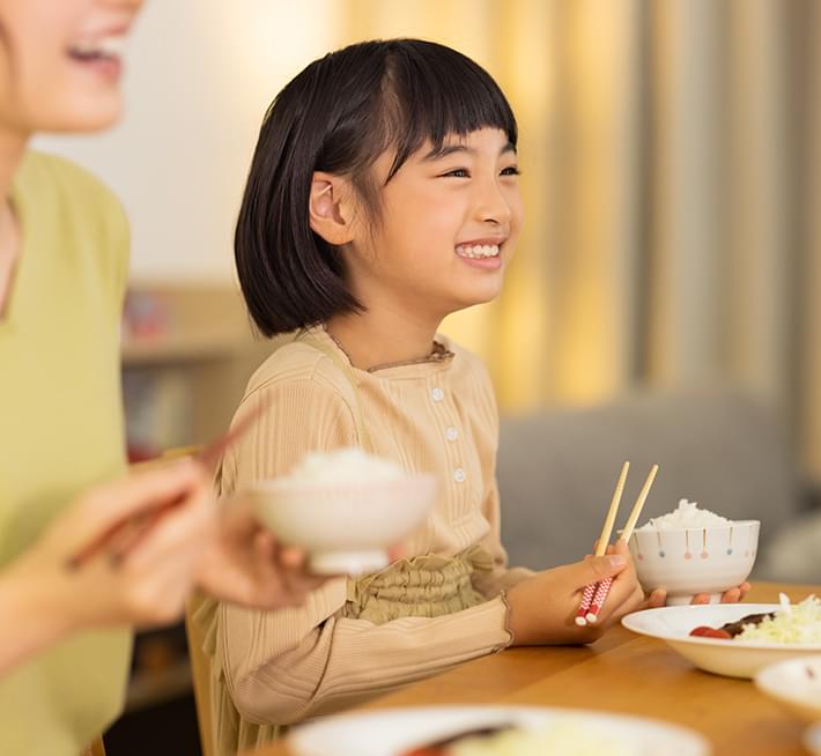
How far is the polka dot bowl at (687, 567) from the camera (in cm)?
164.7
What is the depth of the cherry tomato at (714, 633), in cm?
150.4
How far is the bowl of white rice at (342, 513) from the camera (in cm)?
129.7
